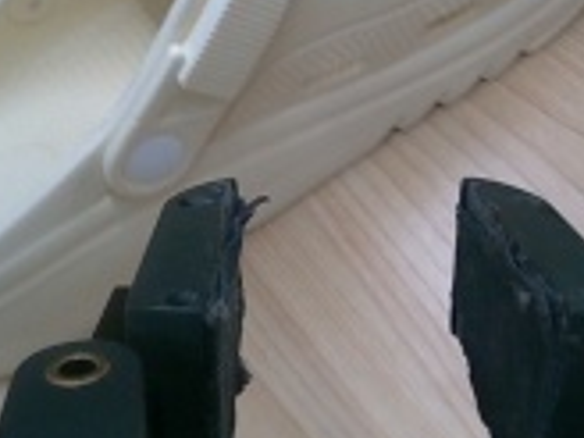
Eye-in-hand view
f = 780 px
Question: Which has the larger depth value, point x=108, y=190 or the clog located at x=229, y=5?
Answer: point x=108, y=190

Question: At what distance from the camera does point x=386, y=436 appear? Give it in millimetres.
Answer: 197

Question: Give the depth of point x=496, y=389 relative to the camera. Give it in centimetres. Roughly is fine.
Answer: 9

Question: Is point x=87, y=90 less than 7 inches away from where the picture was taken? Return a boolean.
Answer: false

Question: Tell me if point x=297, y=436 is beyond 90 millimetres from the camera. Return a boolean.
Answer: true

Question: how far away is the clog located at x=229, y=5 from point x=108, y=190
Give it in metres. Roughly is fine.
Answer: 0.06

